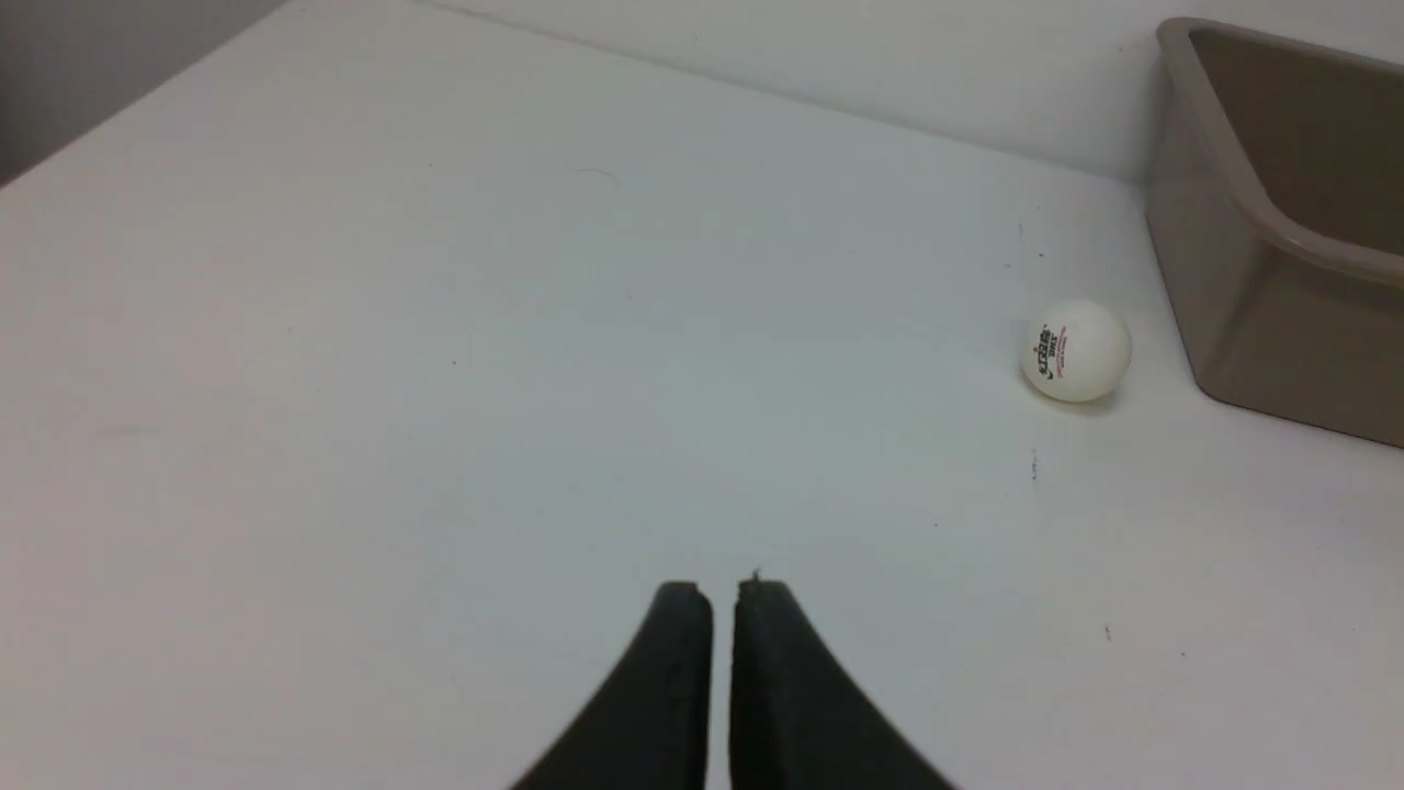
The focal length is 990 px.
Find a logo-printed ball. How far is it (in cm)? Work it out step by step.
Position in the image: (1076, 349)
Opposite edges: (1060, 401), (1093, 302)
Apparent span = sqrt((1093 - 1060)^2 + (401 - 302)^2) = 104 px
Real span ≈ 3.9 cm
Depth = focal length * real span / apparent span = 990 * 3.9 / 104 = 37.1 cm
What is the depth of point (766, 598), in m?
0.109
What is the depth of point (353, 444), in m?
0.306
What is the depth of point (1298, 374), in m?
0.383
